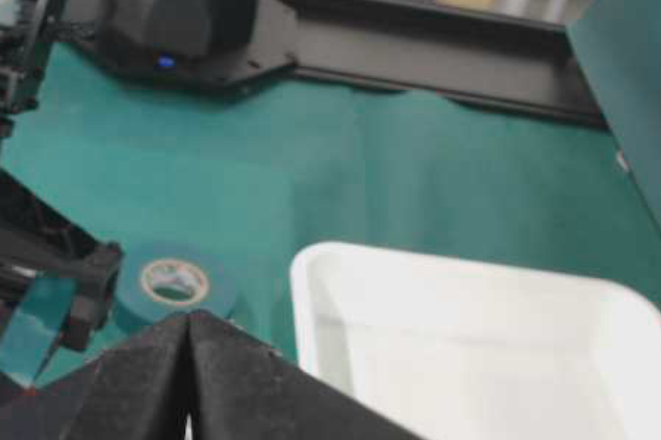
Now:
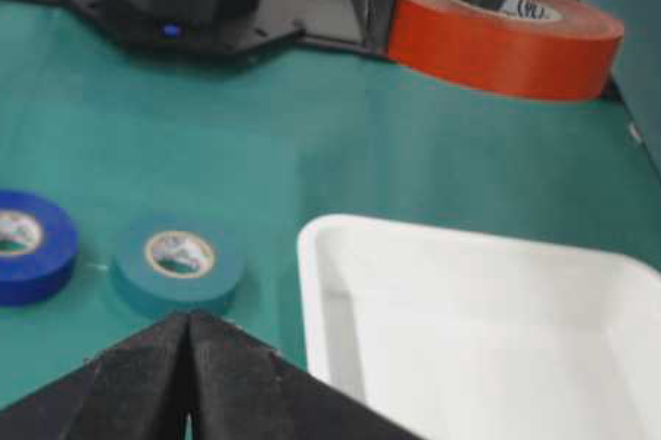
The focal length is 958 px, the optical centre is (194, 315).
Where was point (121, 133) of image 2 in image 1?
[117, 163]
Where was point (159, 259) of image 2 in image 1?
[155, 286]
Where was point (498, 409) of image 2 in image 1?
[490, 433]
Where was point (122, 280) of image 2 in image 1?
[119, 307]
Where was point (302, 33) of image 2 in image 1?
[294, 64]
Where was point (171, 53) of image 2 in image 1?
[166, 85]
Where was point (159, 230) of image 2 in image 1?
[155, 258]
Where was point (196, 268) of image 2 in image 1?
[191, 295]
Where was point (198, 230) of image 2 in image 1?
[192, 258]
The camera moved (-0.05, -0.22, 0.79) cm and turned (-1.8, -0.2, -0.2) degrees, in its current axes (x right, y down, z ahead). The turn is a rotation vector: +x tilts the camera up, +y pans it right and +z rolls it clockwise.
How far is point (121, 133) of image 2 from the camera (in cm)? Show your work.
Same point in image 1: (117, 163)
Lens distortion: small
Without the rotation = (117, 163) rotated by (1.8, 0.2, 0.2) degrees = (121, 132)
Shift in y = 132 - 133 = -1 px, too small to triangulate
Depth by eye ~ 62.1 cm
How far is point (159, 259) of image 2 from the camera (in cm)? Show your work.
Same point in image 1: (155, 286)
Lens distortion: small
Without the rotation = (155, 286) rotated by (1.8, 0.2, 0.2) degrees = (158, 256)
Shift in y = 256 - 259 = -3 px, too small to triangulate
Depth by eye ~ 52.0 cm
